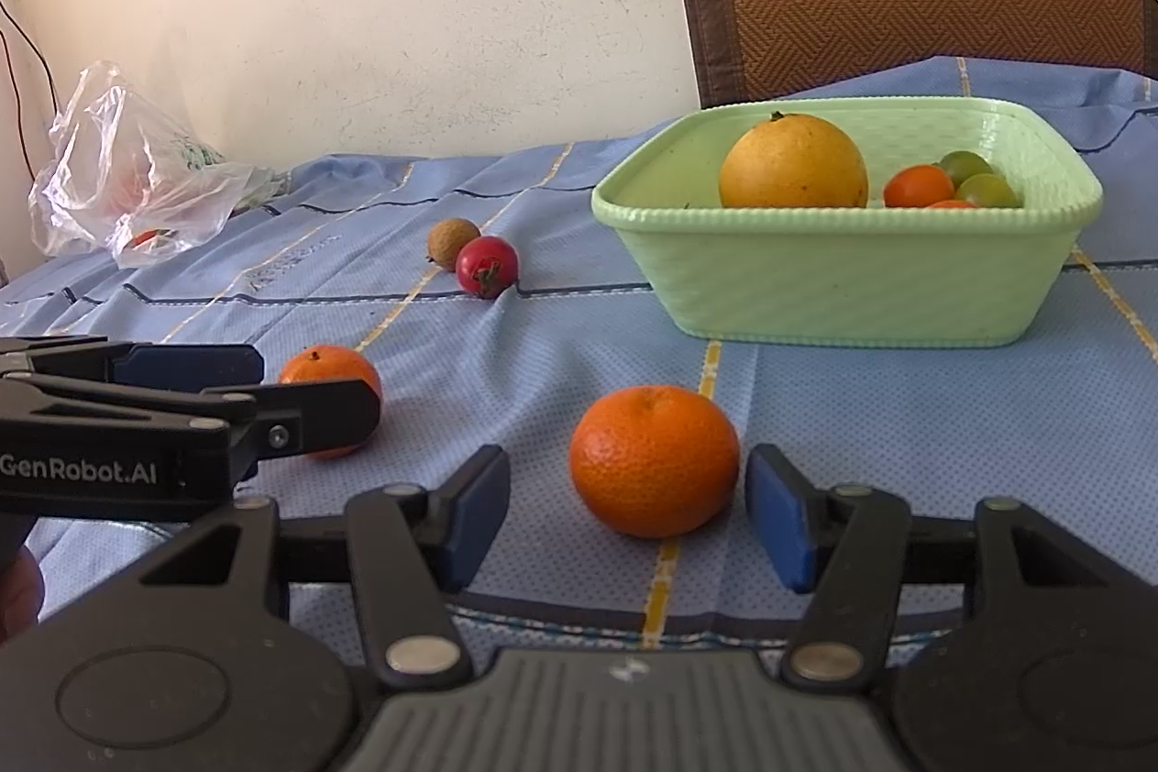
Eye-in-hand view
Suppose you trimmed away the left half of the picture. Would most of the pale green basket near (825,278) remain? yes
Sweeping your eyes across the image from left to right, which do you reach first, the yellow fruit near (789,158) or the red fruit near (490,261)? the red fruit
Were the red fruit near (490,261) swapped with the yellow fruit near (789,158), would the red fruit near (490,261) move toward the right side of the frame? yes
